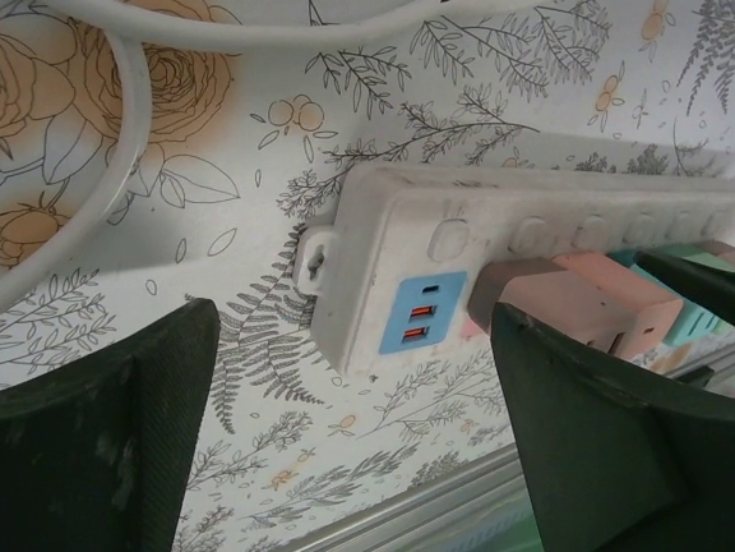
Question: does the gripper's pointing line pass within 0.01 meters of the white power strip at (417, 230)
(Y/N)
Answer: N

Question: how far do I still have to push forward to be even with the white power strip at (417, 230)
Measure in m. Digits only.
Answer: 0.029

